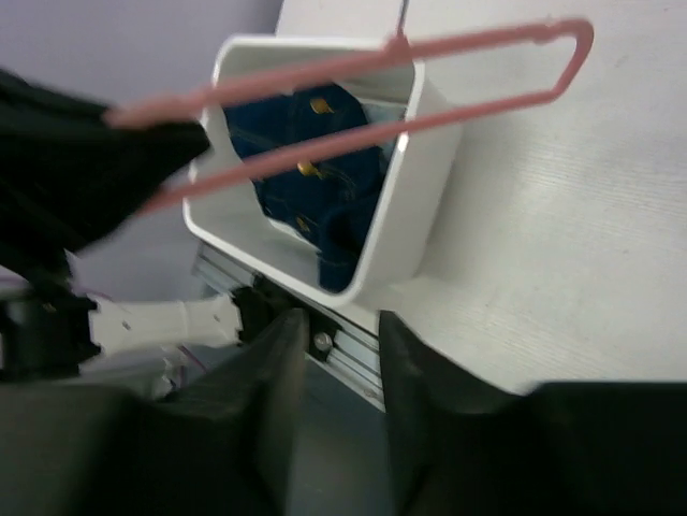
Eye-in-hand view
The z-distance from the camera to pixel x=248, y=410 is 2.4 in.
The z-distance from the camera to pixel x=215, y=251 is 33.7 in.
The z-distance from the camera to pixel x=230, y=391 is 2.9 in.
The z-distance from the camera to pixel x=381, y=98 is 23.6 in.
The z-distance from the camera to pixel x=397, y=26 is 24.1 in.
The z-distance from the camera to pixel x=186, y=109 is 8.1 in.
